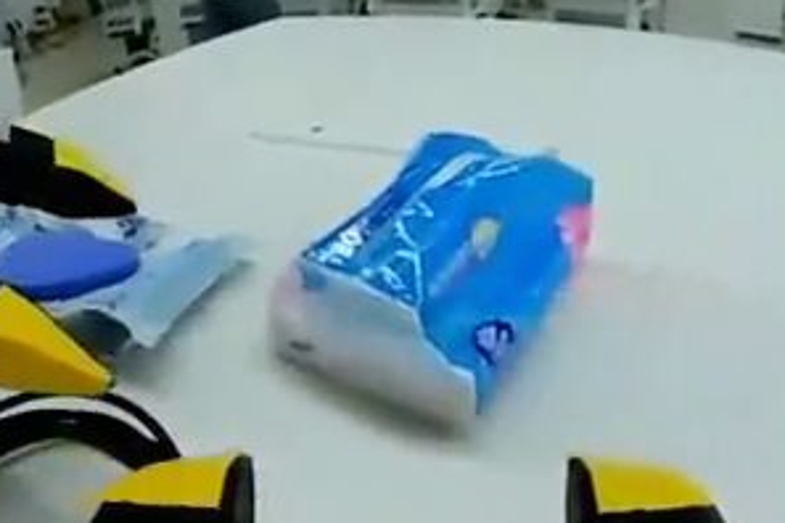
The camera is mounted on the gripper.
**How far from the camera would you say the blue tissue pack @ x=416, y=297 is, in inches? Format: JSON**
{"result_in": 7.1}

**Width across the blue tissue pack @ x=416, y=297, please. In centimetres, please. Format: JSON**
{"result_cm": 8.4}

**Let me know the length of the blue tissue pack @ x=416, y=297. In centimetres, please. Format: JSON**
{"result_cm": 11.8}

